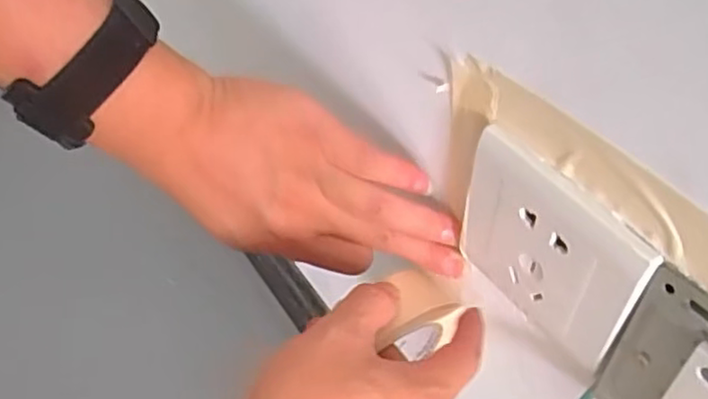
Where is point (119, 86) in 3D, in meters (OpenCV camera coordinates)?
(-0.096, -0.046, 0.274)

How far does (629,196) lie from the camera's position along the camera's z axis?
233 millimetres

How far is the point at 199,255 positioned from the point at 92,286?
16.6 centimetres

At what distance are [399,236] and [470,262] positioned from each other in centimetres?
3.8

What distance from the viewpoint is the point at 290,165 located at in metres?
0.312

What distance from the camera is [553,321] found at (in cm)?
29.5

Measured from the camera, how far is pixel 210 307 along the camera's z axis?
1044mm

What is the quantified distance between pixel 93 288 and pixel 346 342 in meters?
0.861

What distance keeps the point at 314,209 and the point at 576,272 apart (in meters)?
0.121

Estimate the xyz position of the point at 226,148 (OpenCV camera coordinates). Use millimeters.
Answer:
(-58, -23, 308)

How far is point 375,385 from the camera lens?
0.260m

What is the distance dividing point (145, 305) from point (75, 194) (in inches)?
7.75

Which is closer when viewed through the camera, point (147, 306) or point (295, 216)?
point (295, 216)

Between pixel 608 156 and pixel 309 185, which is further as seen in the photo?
pixel 309 185

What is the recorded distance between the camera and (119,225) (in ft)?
3.349

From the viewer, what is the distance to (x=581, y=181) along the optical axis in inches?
9.89

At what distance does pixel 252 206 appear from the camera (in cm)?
31.7

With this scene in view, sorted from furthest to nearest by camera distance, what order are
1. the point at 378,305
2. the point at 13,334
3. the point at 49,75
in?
1. the point at 13,334
2. the point at 378,305
3. the point at 49,75

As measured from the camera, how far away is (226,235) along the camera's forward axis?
0.331 metres

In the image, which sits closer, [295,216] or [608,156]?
[608,156]

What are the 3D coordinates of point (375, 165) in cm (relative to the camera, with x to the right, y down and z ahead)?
(1.0, -1.6, 32.0)

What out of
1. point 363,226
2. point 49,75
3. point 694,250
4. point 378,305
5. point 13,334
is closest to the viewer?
point 694,250

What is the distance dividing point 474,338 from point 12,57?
230 mm
